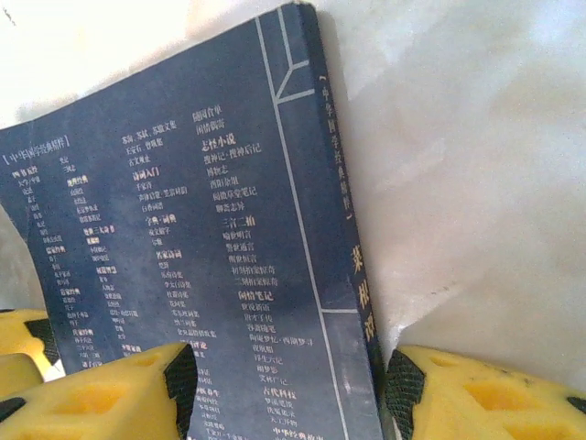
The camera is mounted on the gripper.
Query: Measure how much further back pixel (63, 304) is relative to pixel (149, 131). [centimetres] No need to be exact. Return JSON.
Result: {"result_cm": 4}
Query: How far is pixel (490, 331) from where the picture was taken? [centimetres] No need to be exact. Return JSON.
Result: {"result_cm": 8}
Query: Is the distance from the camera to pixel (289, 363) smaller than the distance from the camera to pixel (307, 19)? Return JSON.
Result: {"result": false}
